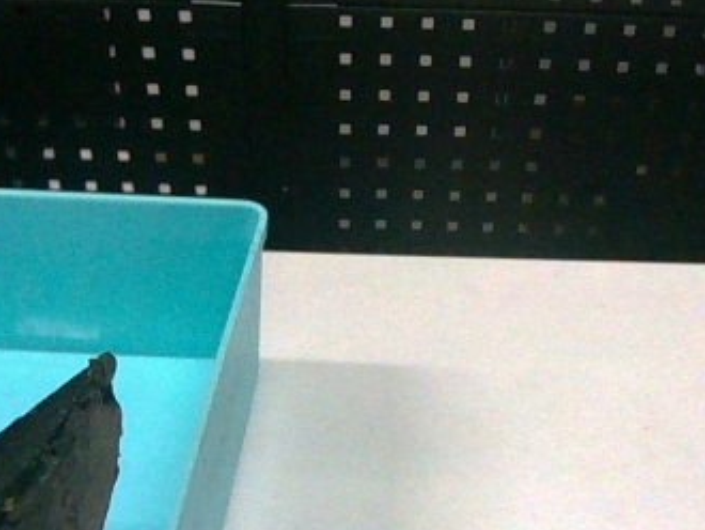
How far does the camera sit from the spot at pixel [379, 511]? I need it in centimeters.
around 40.7 centimeters
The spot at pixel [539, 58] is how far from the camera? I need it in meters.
around 0.774 meters
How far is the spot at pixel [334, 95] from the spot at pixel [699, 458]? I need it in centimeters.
around 49.1 centimeters
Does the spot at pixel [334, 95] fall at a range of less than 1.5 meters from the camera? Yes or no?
yes
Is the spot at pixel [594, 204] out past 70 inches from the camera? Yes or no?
no
